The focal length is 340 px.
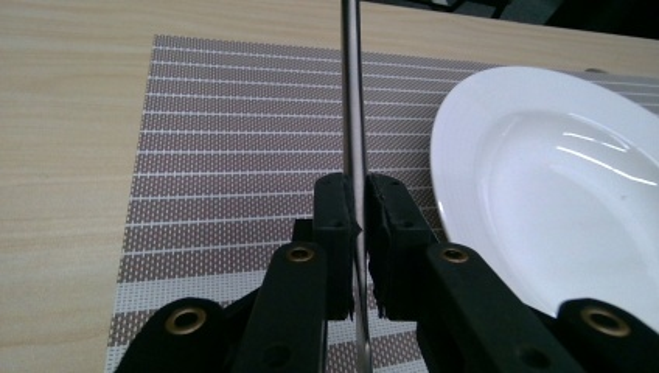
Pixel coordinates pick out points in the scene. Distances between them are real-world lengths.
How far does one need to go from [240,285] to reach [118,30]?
0.566 feet

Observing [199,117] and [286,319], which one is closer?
[286,319]

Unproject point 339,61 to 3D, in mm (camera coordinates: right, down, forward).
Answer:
(7, -87, 233)

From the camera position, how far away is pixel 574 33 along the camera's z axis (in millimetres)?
346

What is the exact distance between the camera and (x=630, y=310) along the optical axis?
0.17 metres

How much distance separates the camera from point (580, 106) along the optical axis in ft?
0.71

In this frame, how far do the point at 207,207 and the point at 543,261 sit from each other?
17.1cm

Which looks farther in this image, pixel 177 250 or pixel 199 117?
pixel 199 117

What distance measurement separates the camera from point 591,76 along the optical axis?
30.5 cm

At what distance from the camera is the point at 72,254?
0.13 meters

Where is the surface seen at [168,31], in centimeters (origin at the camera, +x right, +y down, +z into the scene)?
(-10.1, -9.7, 21.0)

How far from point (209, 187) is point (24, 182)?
7.5 cm

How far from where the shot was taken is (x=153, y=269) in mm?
137

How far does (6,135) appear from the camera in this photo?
0.15 metres

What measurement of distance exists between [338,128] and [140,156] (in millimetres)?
105

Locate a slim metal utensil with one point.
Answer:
(352, 94)

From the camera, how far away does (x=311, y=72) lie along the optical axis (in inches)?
8.66

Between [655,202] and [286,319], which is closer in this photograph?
[286,319]
